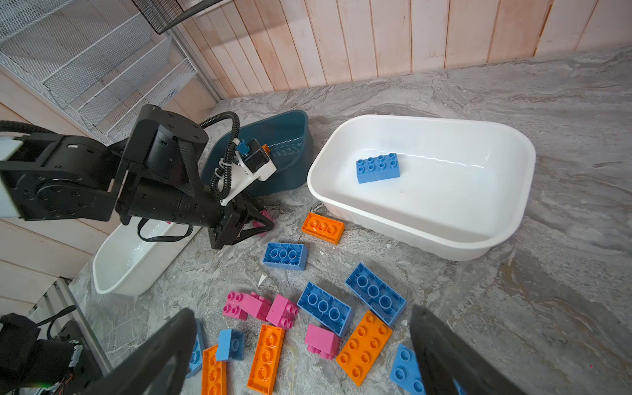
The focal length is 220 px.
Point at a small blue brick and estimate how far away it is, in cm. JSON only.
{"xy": [372, 290], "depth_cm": 26.4}
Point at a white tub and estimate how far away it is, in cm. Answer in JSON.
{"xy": [451, 207], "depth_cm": 29.1}
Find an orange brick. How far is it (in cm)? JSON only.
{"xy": [356, 358], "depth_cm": 23.8}
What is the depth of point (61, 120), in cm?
57.5
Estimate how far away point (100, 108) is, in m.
0.575
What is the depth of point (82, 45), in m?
0.552
